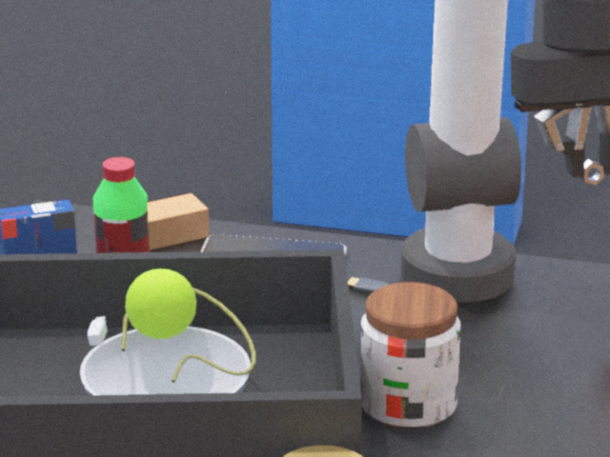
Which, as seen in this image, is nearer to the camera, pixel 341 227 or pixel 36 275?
pixel 36 275

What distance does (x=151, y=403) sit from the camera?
4.725 feet

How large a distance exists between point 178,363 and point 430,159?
0.994 ft

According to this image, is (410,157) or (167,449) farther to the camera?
(410,157)

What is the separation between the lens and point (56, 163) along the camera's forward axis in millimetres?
3490

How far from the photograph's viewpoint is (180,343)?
1605 millimetres

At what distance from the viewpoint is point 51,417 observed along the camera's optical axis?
4.734 ft

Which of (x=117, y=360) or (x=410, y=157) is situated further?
(x=410, y=157)

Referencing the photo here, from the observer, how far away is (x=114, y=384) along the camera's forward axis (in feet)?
5.168

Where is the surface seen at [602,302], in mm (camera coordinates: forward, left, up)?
(1743, -286, -71)

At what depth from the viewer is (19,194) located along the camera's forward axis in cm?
336.4

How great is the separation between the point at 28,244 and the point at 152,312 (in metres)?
0.241

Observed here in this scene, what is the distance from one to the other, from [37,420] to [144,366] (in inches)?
6.81

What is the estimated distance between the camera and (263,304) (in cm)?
168.6

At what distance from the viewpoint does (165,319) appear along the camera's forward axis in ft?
5.107

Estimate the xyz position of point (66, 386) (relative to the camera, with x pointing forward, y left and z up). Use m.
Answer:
(1.599, 0.210, -0.139)

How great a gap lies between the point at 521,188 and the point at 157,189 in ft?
2.233

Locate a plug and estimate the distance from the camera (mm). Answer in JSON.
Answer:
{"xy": [97, 331], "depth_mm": 1575}

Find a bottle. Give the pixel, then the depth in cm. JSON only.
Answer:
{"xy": [120, 210], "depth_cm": 173.7}
